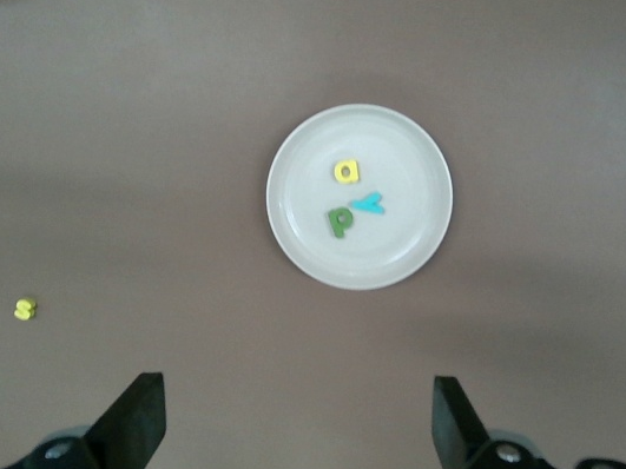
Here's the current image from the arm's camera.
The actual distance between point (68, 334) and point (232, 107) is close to 13.9 inches.
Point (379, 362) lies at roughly 21.5 inches from the camera.
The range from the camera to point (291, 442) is 22.9 inches.
